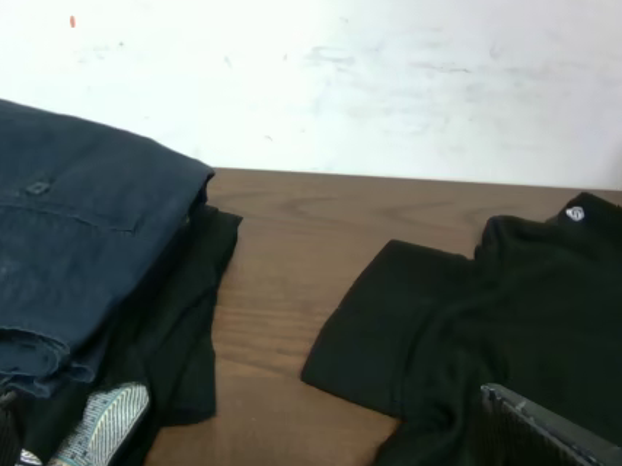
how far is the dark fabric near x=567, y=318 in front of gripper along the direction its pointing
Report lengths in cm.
24.3 cm or so.

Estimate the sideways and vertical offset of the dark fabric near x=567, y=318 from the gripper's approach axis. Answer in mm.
Move the gripper 258 mm to the right and 147 mm down.

